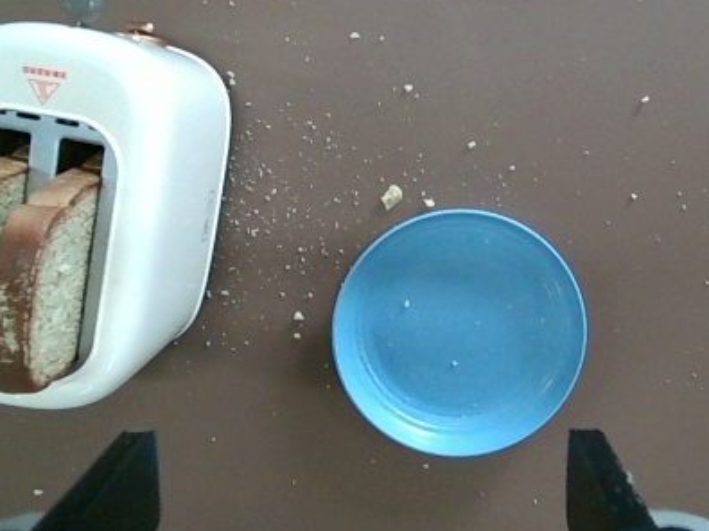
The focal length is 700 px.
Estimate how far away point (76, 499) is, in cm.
11.9
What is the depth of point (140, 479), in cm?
14.1
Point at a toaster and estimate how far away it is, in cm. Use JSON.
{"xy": [69, 92], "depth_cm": 37.9}
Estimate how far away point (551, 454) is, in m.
0.57
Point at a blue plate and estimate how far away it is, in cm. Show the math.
Position in the image: (460, 313)
Opposite edges: (332, 332), (586, 332)
Apparent span = 586 - 332 = 254 px
True span ≈ 19.7 cm
Depth = focal length · true span / apparent span = 700 · 19.7 / 254 = 54.3 cm
